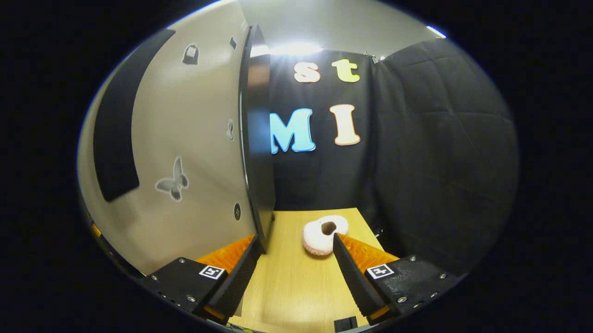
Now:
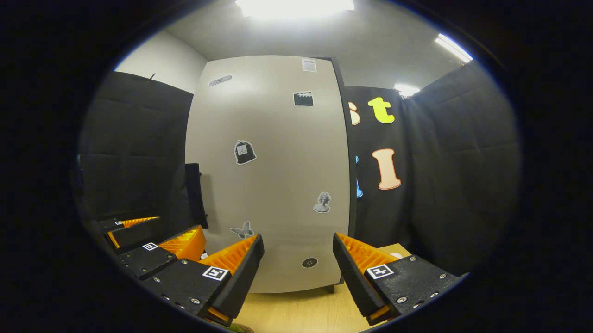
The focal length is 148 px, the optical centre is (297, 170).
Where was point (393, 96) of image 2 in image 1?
[362, 59]
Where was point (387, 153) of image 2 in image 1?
[346, 108]
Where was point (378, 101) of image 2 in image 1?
[344, 62]
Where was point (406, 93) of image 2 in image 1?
[378, 58]
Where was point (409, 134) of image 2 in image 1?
[375, 93]
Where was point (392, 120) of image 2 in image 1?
[356, 79]
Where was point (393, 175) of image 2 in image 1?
[351, 131]
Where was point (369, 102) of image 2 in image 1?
[333, 63]
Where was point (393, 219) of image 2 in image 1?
[351, 178]
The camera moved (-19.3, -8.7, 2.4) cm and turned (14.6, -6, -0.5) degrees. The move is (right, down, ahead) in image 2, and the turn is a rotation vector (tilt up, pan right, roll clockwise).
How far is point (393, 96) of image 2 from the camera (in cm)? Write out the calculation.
In image 1: (362, 59)
Lens distortion: too large to triangulate
Depth by eye ≈ 92.2 cm
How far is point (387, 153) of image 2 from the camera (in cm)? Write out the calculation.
In image 1: (346, 108)
Lens distortion: too large to triangulate
Depth by eye ≈ 84.3 cm
